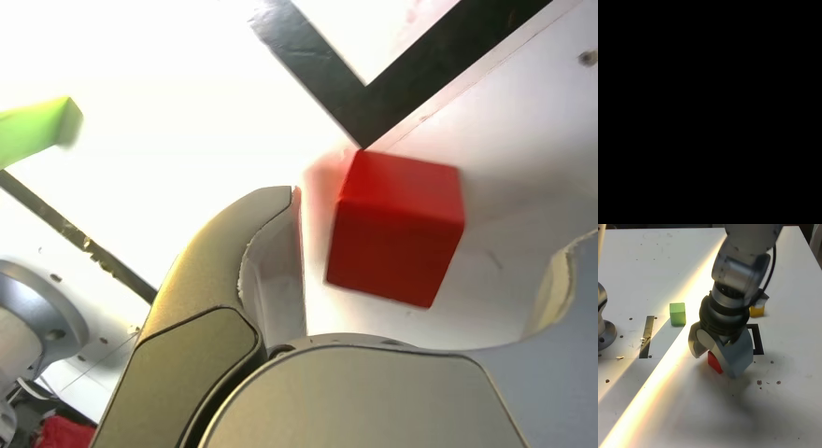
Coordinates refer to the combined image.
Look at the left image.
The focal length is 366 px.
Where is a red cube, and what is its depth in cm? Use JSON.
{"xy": [397, 230], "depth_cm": 11.5}
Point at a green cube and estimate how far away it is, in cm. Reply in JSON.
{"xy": [33, 130], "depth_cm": 17.3}
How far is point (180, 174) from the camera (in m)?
0.181
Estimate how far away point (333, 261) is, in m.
0.130
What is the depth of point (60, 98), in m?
0.174
